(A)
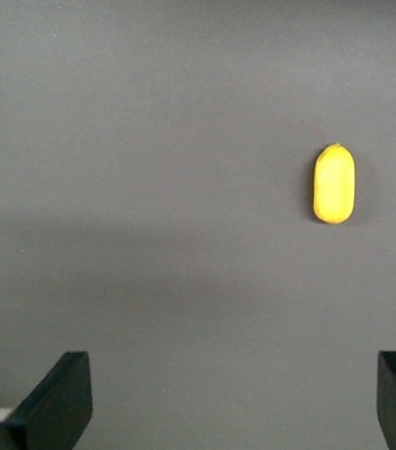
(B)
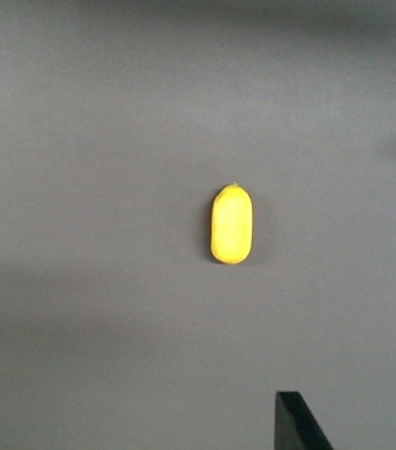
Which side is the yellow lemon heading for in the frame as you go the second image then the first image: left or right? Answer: Right.
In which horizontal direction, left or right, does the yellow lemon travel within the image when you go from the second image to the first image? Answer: Right.
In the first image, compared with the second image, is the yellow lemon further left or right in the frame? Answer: Right.
